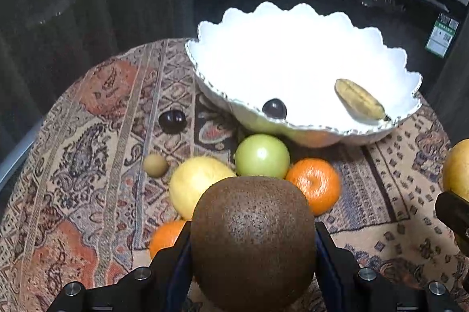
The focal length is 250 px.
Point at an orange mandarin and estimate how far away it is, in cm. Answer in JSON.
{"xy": [317, 184], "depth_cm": 19.4}
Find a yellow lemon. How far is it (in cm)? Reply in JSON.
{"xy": [192, 181], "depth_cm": 17.5}
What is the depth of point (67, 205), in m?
0.20
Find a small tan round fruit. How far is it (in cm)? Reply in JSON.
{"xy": [155, 165], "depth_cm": 22.1}
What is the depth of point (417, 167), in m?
0.25
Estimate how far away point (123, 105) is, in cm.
29.2
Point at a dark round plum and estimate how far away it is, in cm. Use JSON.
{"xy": [274, 108], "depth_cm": 25.1}
